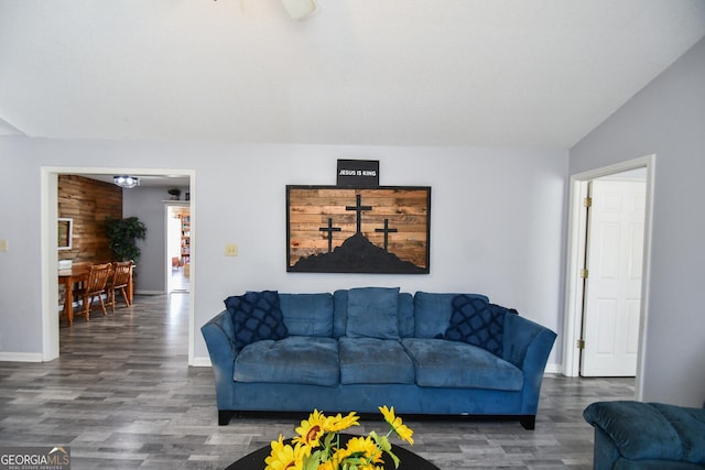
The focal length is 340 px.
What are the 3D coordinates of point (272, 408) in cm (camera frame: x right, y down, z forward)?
(-60, 131, 255)

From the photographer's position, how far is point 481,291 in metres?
3.63

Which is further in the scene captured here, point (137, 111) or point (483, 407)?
point (137, 111)

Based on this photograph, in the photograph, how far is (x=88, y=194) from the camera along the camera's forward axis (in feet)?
20.5

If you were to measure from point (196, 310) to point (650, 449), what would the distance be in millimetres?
3655

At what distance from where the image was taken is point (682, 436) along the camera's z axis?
1558mm

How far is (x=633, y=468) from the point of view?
155cm

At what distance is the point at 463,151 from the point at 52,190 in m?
4.46

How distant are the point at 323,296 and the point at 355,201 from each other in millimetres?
1030

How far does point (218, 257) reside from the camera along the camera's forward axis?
3586 mm

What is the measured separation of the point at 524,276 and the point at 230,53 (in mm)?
3474

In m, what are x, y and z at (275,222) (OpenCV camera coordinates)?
(-0.81, -0.13, 3.58)

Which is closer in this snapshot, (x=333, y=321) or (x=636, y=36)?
(x=636, y=36)

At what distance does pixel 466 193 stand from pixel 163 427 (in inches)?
134

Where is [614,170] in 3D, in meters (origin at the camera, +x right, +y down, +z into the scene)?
(2.31, -0.57, 2.99)

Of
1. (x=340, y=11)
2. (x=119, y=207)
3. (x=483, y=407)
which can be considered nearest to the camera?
(x=340, y=11)

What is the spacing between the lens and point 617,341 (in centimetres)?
352

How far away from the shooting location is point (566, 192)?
11.9 ft

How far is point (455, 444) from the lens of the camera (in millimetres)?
2346

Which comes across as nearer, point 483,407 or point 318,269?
point 483,407

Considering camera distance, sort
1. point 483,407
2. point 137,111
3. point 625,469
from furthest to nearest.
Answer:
point 137,111 → point 483,407 → point 625,469

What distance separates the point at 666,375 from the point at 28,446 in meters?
4.35

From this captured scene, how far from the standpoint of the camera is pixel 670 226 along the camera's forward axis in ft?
7.83
